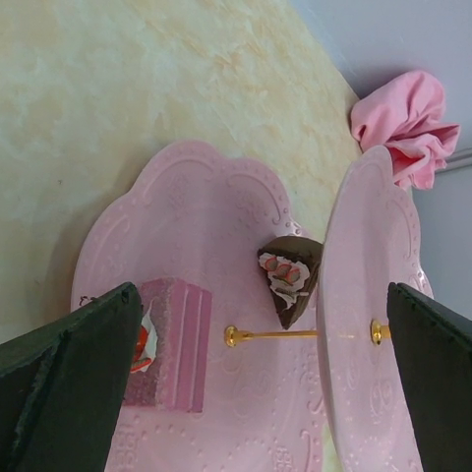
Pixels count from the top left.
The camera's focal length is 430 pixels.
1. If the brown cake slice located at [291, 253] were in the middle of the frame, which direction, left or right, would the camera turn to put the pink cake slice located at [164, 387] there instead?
left
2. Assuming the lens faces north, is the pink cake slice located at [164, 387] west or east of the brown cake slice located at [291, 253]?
west
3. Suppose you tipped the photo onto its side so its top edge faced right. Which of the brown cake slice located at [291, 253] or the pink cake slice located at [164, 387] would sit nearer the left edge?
the pink cake slice
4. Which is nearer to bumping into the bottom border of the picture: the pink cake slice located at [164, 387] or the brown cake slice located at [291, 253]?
the pink cake slice
